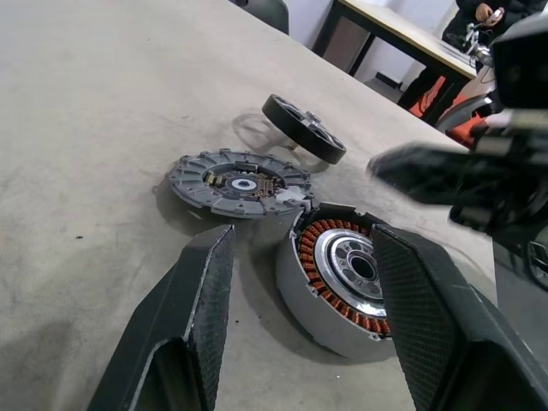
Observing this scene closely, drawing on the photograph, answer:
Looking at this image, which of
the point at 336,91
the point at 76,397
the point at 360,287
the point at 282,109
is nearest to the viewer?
the point at 76,397

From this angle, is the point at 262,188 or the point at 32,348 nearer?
the point at 32,348

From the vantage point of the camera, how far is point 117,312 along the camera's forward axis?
12.5 centimetres

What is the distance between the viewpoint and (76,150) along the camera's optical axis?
18.3 cm

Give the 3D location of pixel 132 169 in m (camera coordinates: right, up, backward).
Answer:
(-0.082, 0.022, -0.191)

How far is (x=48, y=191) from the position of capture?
156 millimetres

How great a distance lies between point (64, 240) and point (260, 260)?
0.294ft

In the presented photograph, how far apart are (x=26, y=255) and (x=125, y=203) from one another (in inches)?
2.02

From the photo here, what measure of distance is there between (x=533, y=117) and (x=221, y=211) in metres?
0.173

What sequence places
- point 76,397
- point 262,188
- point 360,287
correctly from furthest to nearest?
point 262,188 > point 360,287 > point 76,397

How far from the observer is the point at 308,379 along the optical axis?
0.136 metres

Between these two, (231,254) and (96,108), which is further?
(96,108)

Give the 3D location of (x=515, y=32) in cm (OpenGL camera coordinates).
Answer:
(12.4, 9.1, -17.4)

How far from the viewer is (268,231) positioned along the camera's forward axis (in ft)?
0.638

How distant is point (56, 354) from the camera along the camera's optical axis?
0.351 feet

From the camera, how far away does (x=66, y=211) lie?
15.2 cm

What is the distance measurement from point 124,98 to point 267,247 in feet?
0.523

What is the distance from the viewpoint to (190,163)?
7.85 inches

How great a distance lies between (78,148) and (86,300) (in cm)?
9.9

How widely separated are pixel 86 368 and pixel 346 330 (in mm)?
95

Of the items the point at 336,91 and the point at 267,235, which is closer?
the point at 267,235

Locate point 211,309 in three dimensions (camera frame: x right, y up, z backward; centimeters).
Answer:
(-1.4, -2.2, -7.2)

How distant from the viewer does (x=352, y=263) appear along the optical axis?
167 millimetres
